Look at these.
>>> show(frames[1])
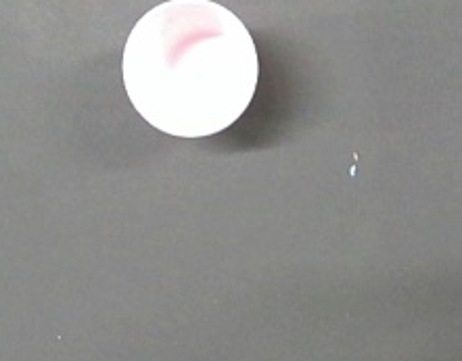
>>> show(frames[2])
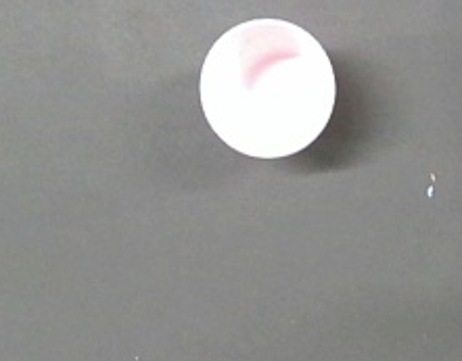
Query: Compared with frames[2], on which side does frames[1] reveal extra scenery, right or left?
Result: right
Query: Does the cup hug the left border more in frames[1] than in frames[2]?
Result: yes
